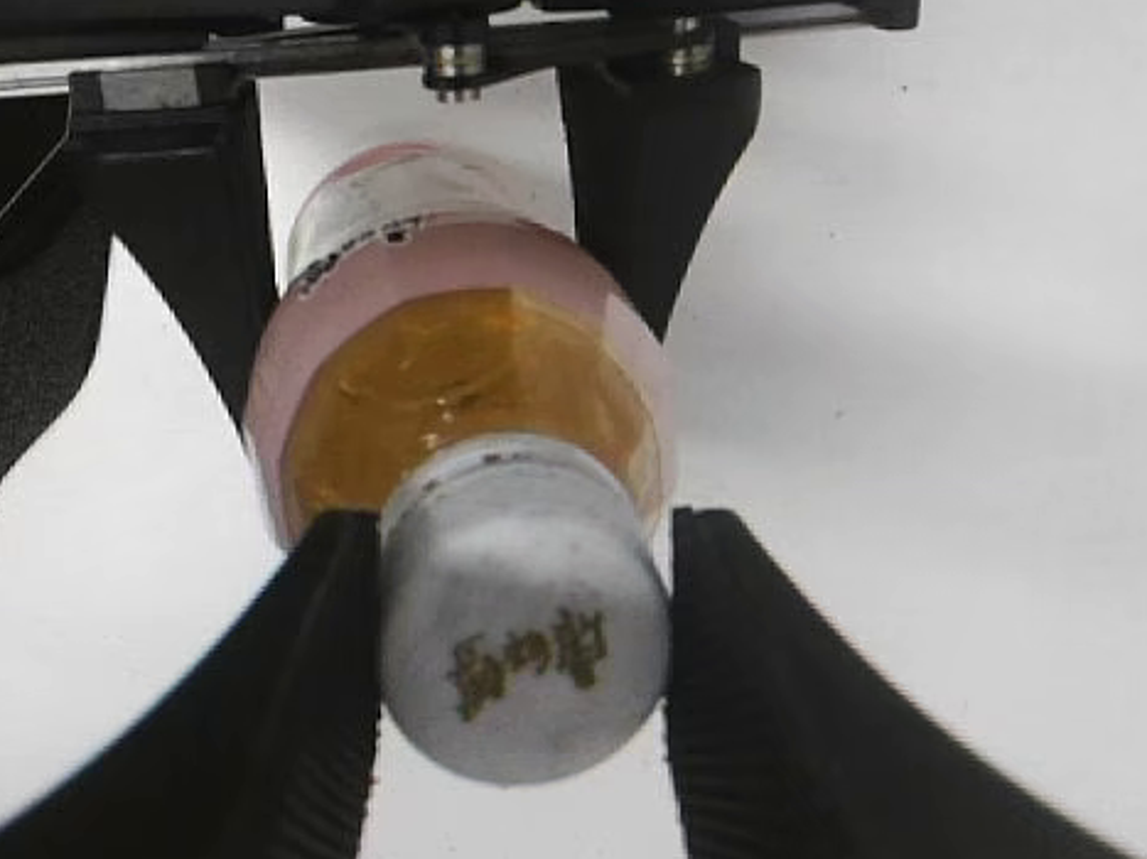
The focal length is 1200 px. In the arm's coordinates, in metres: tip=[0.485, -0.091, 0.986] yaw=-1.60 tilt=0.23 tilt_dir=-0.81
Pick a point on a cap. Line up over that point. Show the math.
Cap: at (524, 644)
Where the gripper would land: (529, 606)
Offset right in the image ≈ -0.002 m
Offset up in the image ≈ 0.000 m
Image right, in the arm's axes = (cos(yaw), sin(yaw)) = (cos(-1.60), sin(-1.60)) = (-0.029, -1.000)
Image up, in the arm's axes = (-sin(yaw), cos(yaw)) = (1.000, -0.029)
Move = offset right × image right + offset up × image up = -0.002 × (-0.029, -1.000) + 0.000 × (1.000, -0.029) = (0.000, 0.002) m
Goal = tip + move = (0.485, -0.091) + (0.000, 0.002) = (0.485, -0.089) m
Distance to move = √(0.000² + 0.002²) = 0.002 m
Lined up before the move (within 0.02 m)? 0.002 < 0.02, so yes
